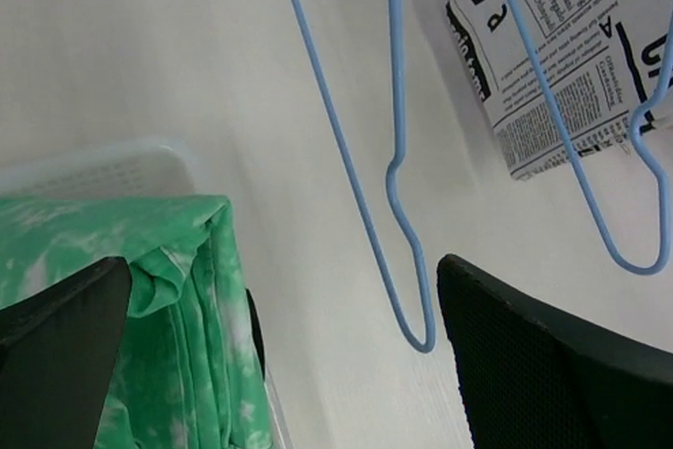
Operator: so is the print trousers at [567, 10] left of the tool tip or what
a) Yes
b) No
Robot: b) No
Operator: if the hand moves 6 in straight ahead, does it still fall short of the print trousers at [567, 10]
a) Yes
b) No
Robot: a) Yes
